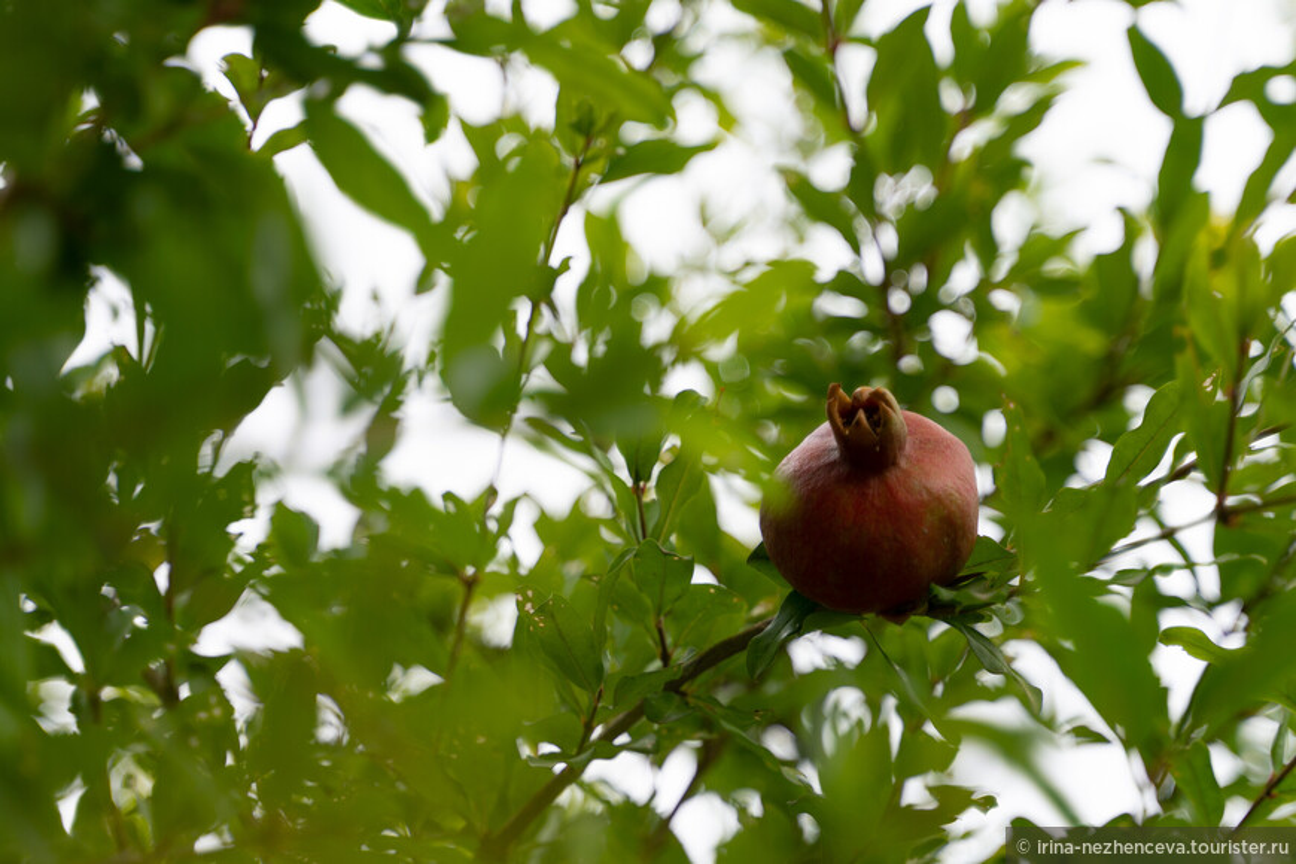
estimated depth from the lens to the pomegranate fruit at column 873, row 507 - 54 centimeters
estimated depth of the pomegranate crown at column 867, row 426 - 54 centimeters
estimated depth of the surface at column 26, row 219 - 40 centimeters
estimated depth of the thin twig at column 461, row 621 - 62 centimeters
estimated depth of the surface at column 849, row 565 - 53 centimeters
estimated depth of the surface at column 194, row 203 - 40 centimeters
